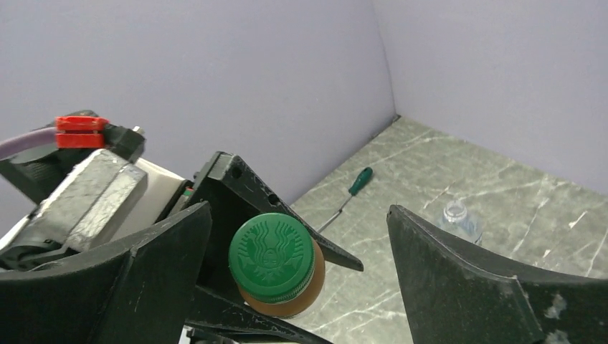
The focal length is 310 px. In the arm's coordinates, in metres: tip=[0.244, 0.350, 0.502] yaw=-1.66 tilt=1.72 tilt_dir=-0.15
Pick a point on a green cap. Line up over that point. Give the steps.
Green cap: pixel (271, 251)
Spot straight below the gripper: (317, 242)
Error right in the picture ≈ -0.013 m
Error up in the picture ≈ -0.018 m
Picture right, in the arm's axes = (cos(yaw), sin(yaw)) = (cos(-1.66), sin(-1.66)) = (-0.089, -0.996)
Picture up, in the arm's axes = (-sin(yaw), cos(yaw)) = (0.996, -0.089)
Move = error right * picture right + error up * picture up = -0.013 * (-0.089, -0.996) + (-0.018) * (0.996, -0.089) = (-0.017, 0.015) m
Target = tip + move = (0.244, 0.350) + (-0.017, 0.015) = (0.227, 0.365) m
Length of the move = sqrt((-0.017)^2 + 0.015^2) = 0.023 m
Lined up already (within 0.02 m)? 0.023 >= 0.02, so no
